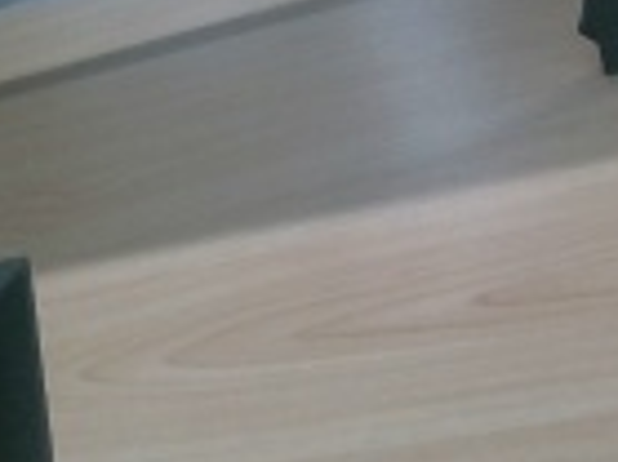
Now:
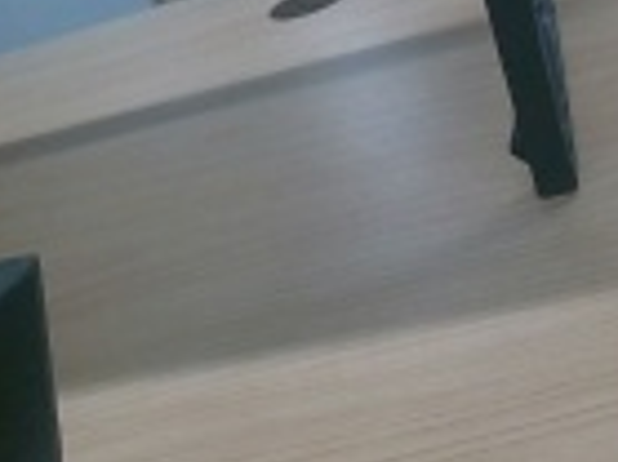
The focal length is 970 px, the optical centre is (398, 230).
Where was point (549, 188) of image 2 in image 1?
[617, 65]
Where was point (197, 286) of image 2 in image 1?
[284, 161]
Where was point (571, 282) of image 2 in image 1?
out of view
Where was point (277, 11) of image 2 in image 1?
out of view
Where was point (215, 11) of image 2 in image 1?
out of view
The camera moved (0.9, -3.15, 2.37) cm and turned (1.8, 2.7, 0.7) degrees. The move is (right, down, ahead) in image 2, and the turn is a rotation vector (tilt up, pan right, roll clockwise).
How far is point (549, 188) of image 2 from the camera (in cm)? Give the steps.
Same point in image 1: (617, 65)
Lens distortion: small
Corrected for the turn = (617, 65) rotated by (-1.8, -2.7, -0.7) degrees = (567, 95)
Disparity in y = 95 − 188 = -93 px
Pixels from centre = 95 − 230 = -135 px
Depth = (focal length × move down − pixels from centre × move ahead) ÷ disparity = (970 × (-3.15) − (-135) × 2.37) ÷ (-93) = (-3055.5 − (-319.95)) ÷ (-93) = -2735.55 ÷ (-93) = 29.4 cm
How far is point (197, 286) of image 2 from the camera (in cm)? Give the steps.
Same point in image 1: (284, 161)
Lens distortion: small
Corrected for the turn = (284, 161) rotated by (-1.8, -2.7, -0.7) degrees = (237, 193)
Disparity in y = 193 − 286 = -93 px
Pixels from centre = 193 − 230 = -37 px
Depth = (focal length × move down − pixels from centre × move ahead) ÷ disparity = (970 × (-3.15) − (-37) × 2.37) ÷ (-93) = (-3055.5 − (-87.69)) ÷ (-93) = -2967.81 ÷ (-93) = 31.9 cm
